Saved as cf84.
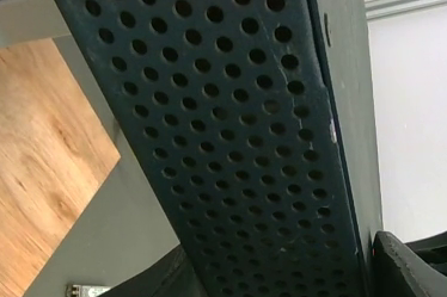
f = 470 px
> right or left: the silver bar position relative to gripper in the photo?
Left
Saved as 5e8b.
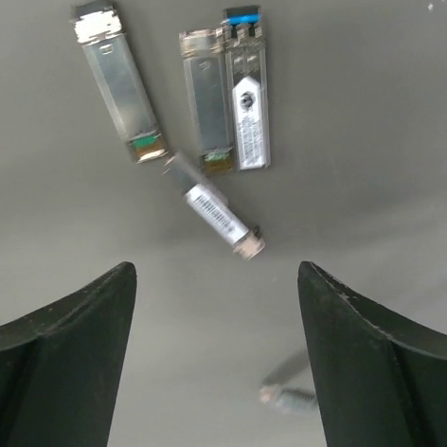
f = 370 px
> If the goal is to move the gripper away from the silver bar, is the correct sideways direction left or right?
Right
